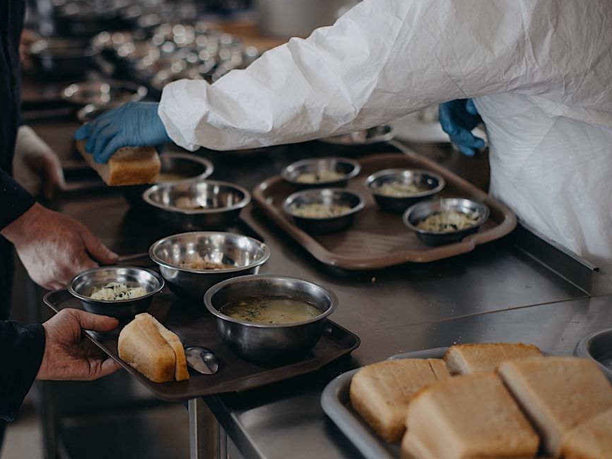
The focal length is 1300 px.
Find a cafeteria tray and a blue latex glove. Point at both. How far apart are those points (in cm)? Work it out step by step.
Cafeteria tray: pixel (209, 338), depth ≈ 143.4 cm
Blue latex glove: pixel (123, 129), depth ≈ 177.0 cm
Gap across the image ≈ 28.8 cm
Depth gap = 177.0 − 143.4 = 33.6 cm
Total distance = √(gap across the image² + depth gap²) = √(28.8² + 33.6²) = 44.3 cm
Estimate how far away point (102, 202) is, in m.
1.920
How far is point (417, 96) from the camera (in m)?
1.469
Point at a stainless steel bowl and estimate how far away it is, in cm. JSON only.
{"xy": [266, 333], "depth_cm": 132.6}
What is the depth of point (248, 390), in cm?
133.3
